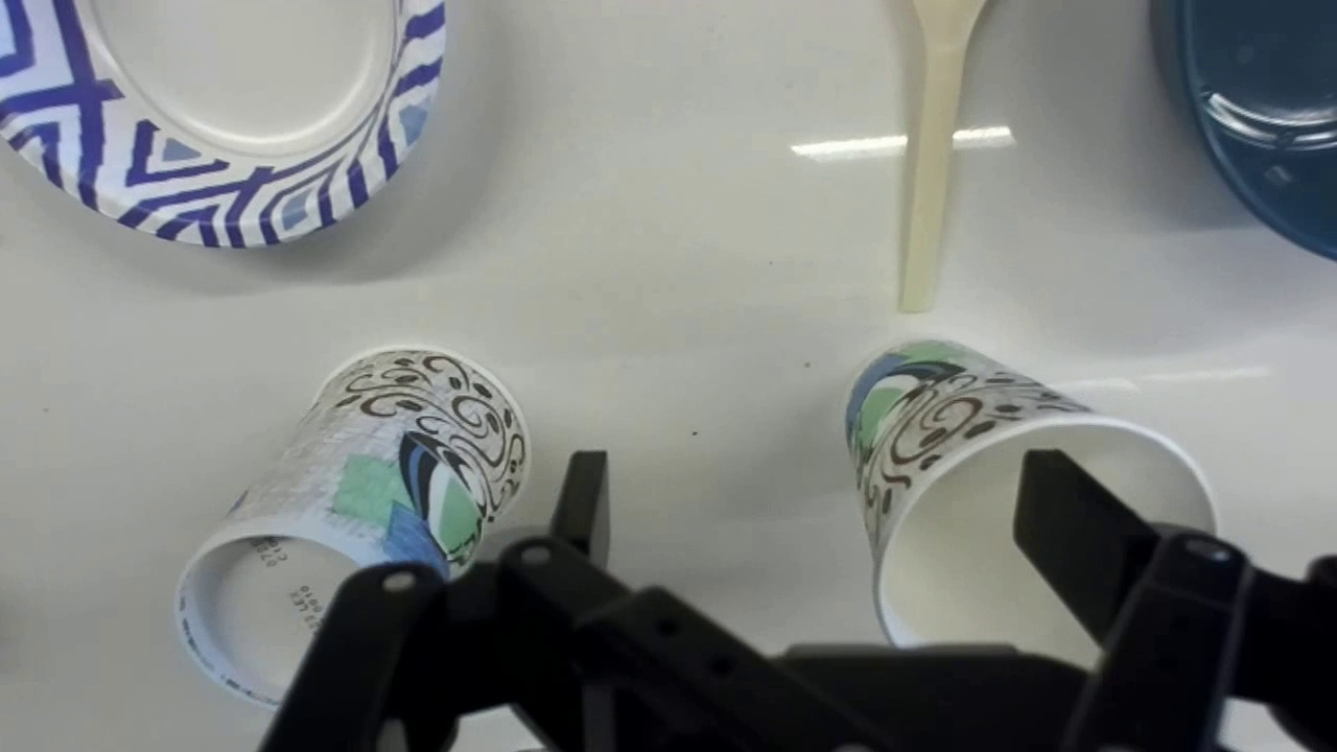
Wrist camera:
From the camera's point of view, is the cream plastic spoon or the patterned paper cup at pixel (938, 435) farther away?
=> The cream plastic spoon.
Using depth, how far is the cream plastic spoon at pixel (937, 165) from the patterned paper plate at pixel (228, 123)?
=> 0.242 m.
